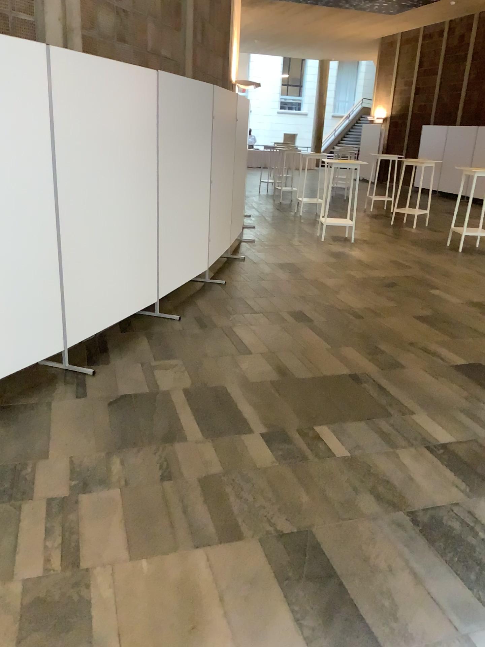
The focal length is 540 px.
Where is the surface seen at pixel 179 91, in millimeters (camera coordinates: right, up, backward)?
(-529, 1900, -4438)

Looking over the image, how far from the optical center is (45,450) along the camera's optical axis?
269 centimetres

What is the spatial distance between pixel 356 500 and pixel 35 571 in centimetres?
135

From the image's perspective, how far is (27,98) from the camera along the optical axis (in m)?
2.88

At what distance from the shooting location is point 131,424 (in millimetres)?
2957

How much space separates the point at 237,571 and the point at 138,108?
126 inches

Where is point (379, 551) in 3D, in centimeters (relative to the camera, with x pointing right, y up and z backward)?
(54, -91, -213)

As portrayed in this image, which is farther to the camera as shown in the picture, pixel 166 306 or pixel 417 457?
pixel 166 306

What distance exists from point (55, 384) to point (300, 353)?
1739 millimetres

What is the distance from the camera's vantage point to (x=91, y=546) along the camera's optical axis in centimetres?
209

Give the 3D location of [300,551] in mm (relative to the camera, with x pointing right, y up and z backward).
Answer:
(224, -901, -2115)

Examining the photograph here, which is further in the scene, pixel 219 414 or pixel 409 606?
pixel 219 414

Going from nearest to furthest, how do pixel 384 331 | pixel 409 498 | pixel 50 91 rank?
1. pixel 409 498
2. pixel 50 91
3. pixel 384 331

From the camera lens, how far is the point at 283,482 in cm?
253

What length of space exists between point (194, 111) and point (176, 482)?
3431 millimetres

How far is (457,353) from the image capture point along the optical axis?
4164mm

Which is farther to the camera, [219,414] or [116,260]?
[116,260]

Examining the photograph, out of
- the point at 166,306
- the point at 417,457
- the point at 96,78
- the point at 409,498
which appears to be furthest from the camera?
the point at 166,306

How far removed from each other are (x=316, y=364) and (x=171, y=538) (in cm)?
197

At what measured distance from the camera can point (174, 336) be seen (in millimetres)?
4230

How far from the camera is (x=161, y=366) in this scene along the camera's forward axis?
370 cm

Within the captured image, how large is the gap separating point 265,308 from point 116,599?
3353mm

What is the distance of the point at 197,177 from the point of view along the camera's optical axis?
16.4ft
